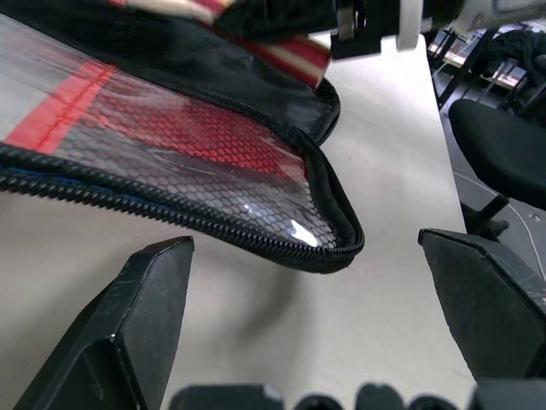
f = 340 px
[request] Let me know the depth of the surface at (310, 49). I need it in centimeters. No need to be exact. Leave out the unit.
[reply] 20
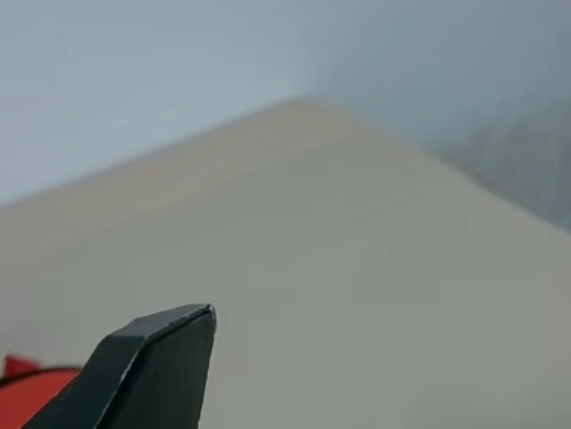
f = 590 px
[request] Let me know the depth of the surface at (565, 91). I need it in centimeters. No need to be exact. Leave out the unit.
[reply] 85
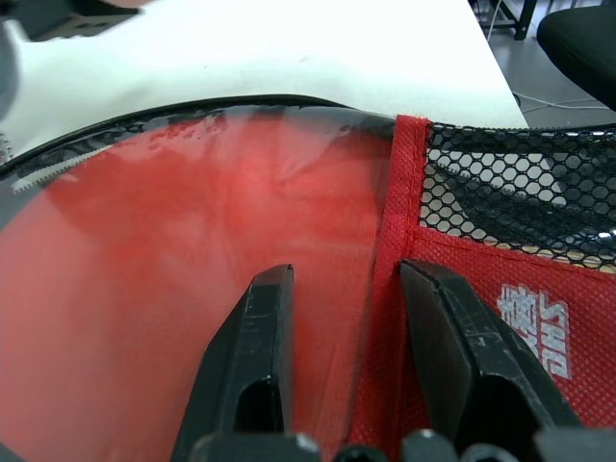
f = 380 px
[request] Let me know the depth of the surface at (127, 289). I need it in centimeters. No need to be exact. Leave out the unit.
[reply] 11
